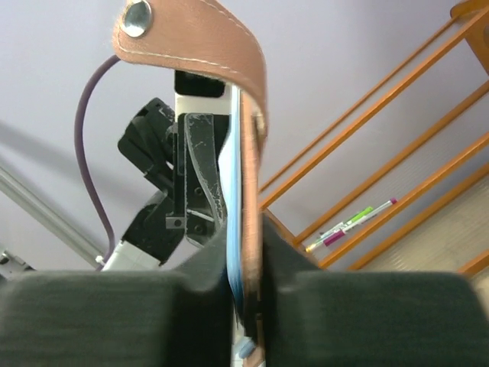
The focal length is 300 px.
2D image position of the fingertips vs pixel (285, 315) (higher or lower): higher
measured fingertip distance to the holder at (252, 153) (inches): 2.5
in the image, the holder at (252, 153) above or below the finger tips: above
